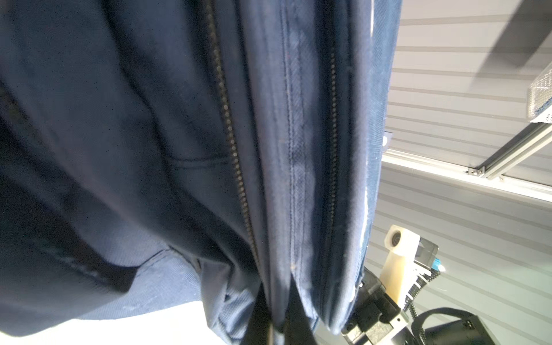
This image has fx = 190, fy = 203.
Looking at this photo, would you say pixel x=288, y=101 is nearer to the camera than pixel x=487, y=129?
yes
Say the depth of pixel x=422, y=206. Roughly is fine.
0.68 m
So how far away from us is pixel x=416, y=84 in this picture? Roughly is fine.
0.50 m
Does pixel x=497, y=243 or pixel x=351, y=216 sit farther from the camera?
pixel x=497, y=243
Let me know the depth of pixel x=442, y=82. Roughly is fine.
0.47 m
